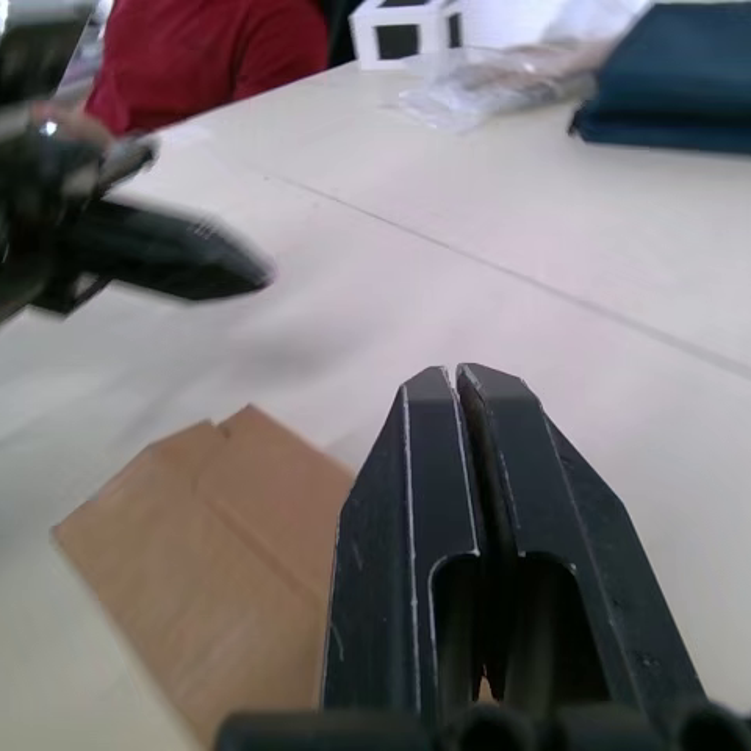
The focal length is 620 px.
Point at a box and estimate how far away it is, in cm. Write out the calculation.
Pixel: (393, 30)
Edge pixels: (352, 35), (462, 35)
Apparent span = 462 - 352 = 110 px
Actual span ≈ 13.0 cm
Distance from the camera = focal length · actual span / apparent span = 620 · 13.0 / 110 = 73.3 cm
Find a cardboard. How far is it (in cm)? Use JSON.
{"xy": [202, 548], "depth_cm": 15.5}
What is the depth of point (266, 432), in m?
0.189
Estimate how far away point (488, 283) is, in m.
0.340
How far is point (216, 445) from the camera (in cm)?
18.5
